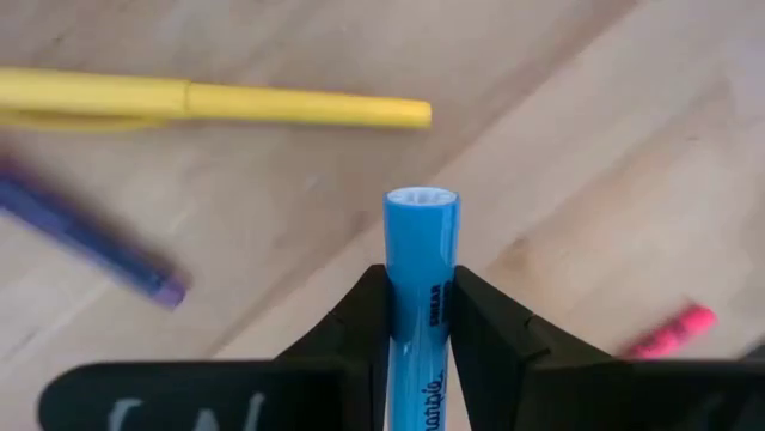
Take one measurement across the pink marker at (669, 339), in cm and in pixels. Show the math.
Physical size: about 1.5 cm
Endpoints: (660, 325), (677, 350)
Apparent size = sqrt((677 - 660)^2 + (350 - 325)^2) = 30 px
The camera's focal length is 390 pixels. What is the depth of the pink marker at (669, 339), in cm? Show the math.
Depth = focal length * physical size / apparent size = 390 * 1.5 / 30 = 19.5 cm
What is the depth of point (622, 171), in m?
0.16
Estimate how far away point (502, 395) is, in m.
0.07
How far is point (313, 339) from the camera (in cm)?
6.5
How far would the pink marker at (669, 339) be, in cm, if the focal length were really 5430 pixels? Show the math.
Depth = focal length * physical size / apparent size = 5430 * 1.5 / 30 = 271.5 cm
